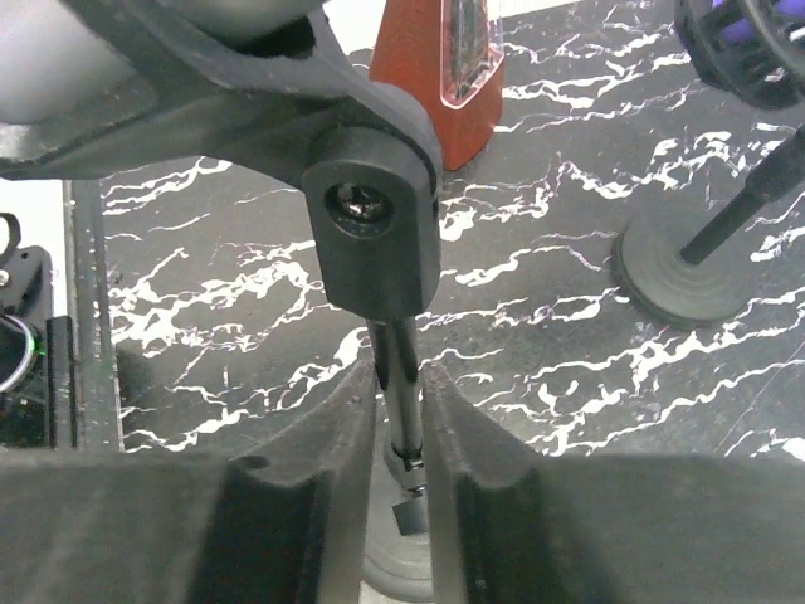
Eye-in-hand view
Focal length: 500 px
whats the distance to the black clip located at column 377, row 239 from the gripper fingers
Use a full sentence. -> The black clip located at column 377, row 239 is located 2.8 in from the end effector's fingertips.
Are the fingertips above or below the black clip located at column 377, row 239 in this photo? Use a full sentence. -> The fingertips appear below the black clip located at column 377, row 239 in the photo.
